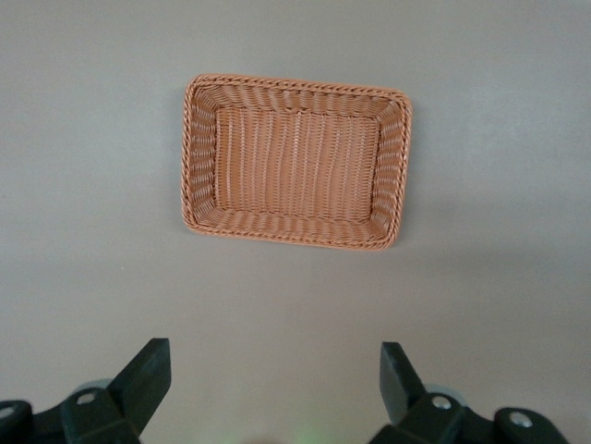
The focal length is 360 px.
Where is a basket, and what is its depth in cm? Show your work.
Location: (292, 161)
Endpoints: (183, 151), (405, 172)
Size in the image = √((405 − 183)² + (172 − 151)²) = 223 px
Real size ≈ 34.4 cm
Depth = focal length × real size / size in the image = 360 × 34.4 / 223 = 55.5 cm
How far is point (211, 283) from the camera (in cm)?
65.0
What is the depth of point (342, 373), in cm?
66.7
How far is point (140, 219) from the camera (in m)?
0.636
